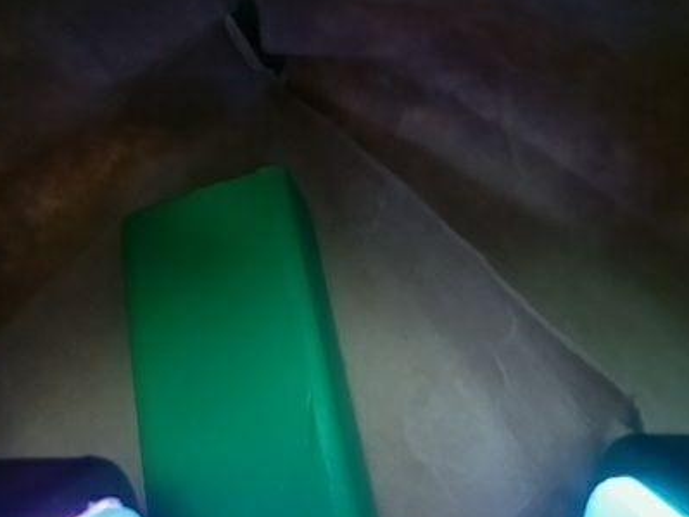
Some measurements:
Input: Say the depth of the surface at (510, 255).
Output: 9.1 cm
Input: Camera distance of the surface at (304, 429)?
Output: 7.5 cm
Input: What's the depth of the surface at (572, 410) in this frame?
Output: 8.2 cm
Input: Please give distance of the surface at (510, 255) from the surface at (280, 246).
Output: 3.6 cm
